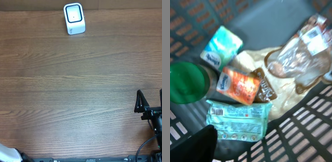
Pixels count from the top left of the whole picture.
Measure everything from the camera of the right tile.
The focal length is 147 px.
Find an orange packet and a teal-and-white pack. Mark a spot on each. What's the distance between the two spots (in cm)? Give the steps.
Orange packet: at (238, 84), depth ≈ 27.4 cm
Teal-and-white pack: at (221, 47), depth ≈ 27.9 cm
Offset in the image plane ≈ 7.9 cm
Depth offset = 27.9 − 27.4 = 0.5 cm
Distance = √(offset in the image plane² + depth offset²) = √(7.9² + 0.5²) = 7.9 cm
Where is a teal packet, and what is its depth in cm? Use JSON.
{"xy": [239, 118], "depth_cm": 28.5}
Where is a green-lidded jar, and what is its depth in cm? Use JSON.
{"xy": [184, 82], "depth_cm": 21.9}
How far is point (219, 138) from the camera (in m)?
0.281
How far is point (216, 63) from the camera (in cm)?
28.2
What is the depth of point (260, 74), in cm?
28.9
